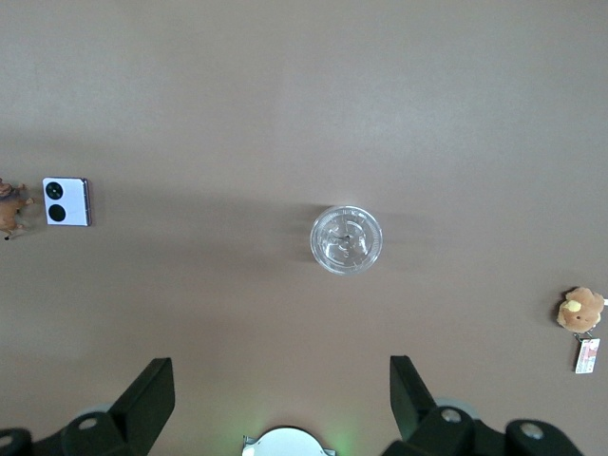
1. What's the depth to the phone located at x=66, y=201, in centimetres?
64.4 cm
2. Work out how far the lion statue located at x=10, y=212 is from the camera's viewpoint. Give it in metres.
0.636 m
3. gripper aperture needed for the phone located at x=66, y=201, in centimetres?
8.1 cm
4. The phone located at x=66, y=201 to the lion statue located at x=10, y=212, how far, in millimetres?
94 mm
